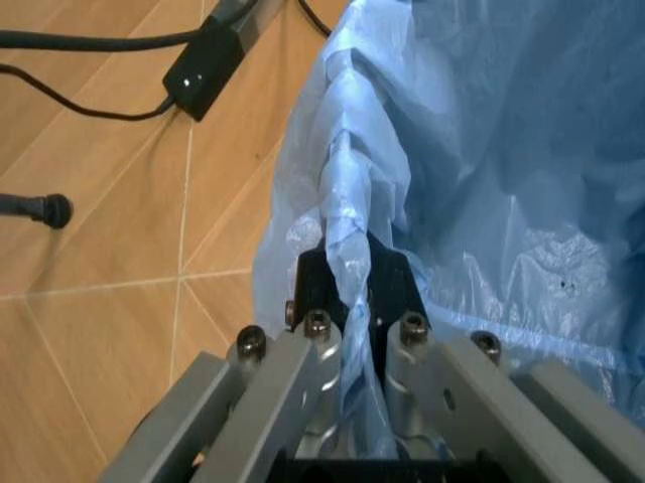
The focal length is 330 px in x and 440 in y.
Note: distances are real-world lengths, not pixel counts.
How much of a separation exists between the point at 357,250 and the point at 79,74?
1.758ft

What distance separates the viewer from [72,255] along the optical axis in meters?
0.387

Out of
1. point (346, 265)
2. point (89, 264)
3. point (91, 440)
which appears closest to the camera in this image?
point (346, 265)

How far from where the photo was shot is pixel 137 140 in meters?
0.412

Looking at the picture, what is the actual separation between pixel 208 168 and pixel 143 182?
0.083 meters

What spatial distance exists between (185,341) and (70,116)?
0.993ft

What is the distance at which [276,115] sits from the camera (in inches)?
15.35

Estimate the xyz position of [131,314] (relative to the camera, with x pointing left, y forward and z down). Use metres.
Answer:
(0.209, 0.358, 0.058)

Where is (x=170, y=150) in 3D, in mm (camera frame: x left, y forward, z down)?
(184, 400, -86)

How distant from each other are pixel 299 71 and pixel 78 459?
396mm

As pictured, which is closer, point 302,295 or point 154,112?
point 302,295

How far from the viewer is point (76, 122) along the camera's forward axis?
1.429 ft

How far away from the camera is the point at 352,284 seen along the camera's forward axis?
90 mm

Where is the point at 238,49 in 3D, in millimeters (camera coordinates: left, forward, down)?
(104, 410, -184)

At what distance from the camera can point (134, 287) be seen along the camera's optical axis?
1.197 ft

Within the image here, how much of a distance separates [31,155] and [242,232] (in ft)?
1.039

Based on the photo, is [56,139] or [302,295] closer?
[302,295]

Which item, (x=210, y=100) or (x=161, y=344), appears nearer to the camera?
(x=161, y=344)

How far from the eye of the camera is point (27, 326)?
1.223 ft

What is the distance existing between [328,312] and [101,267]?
1.259ft

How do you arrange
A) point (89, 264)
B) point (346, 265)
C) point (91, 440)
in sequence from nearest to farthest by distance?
point (346, 265) < point (91, 440) < point (89, 264)

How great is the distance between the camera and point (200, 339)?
34.2cm

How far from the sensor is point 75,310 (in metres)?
0.369
